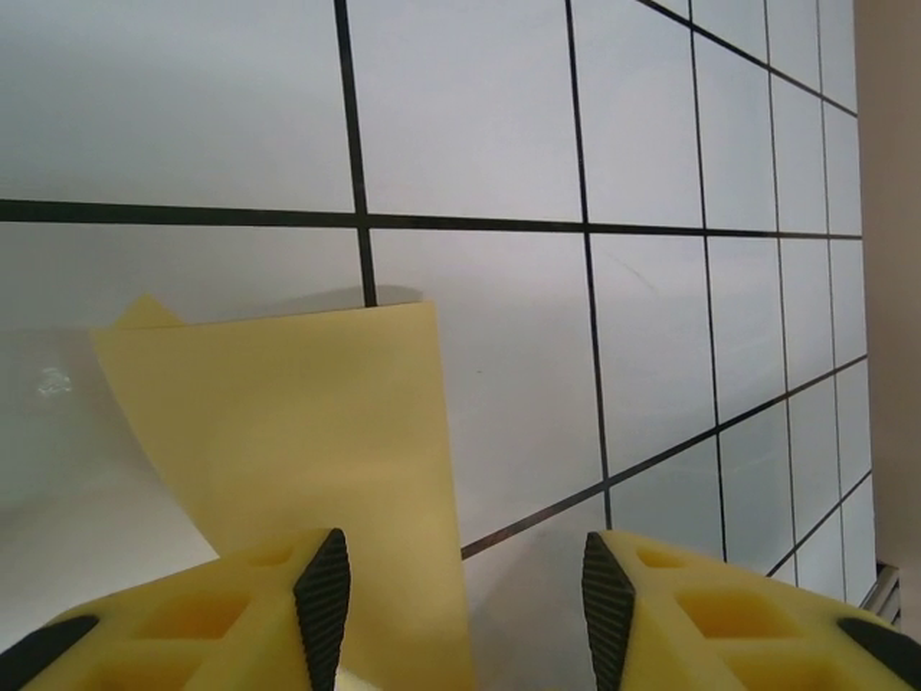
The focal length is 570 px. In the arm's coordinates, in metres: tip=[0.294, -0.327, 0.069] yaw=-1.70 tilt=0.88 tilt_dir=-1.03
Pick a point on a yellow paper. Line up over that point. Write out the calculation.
Yellow paper: pixel (285, 423)
Going straight down, the gripper lands at: (293, 496)
Error right in the picture: about -0.002 m
Error up in the picture: about 0.018 m
Picture right, in the arm's axes = (cos(yaw), sin(yaw)) = (cos(-1.70), sin(-1.70)) = (-0.129, -0.992)
Picture up, in the arm's axes = (-sin(yaw), cos(yaw)) = (0.992, -0.129)
Move = error right * picture right + error up * picture up = -0.002 * (-0.129, -0.992) + 0.018 * (0.992, -0.129) = (0.018, 0.000) m
New position = tip + move = (0.294, -0.327) + (0.018, 0.000) = (0.312, -0.327) m
Length of the move = sqrt(0.018^2 + 0.000^2) = 0.018 m
Lined up before the move (within 0.02 m)? 0.018 < 0.02, so yes
